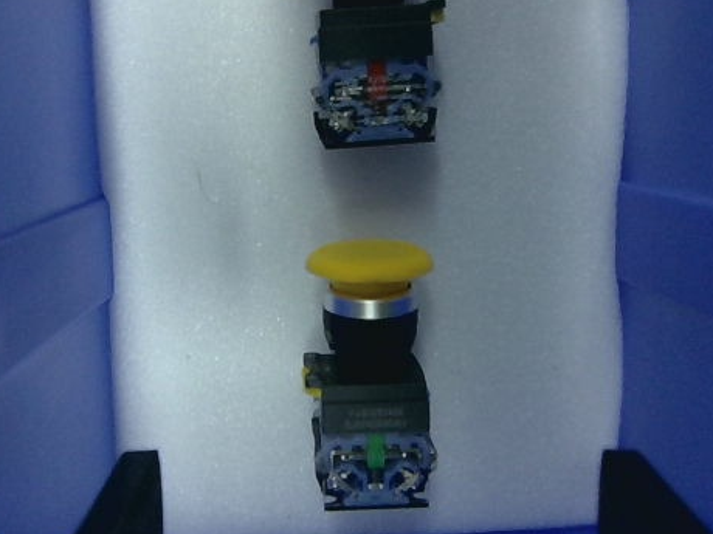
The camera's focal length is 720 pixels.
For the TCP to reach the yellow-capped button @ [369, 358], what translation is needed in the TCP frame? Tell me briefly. 1mm left, 9mm up and 48mm forward from the fingertips.
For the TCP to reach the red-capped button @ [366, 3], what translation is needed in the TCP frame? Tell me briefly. 3mm left, 110mm up and 52mm forward from the fingertips.
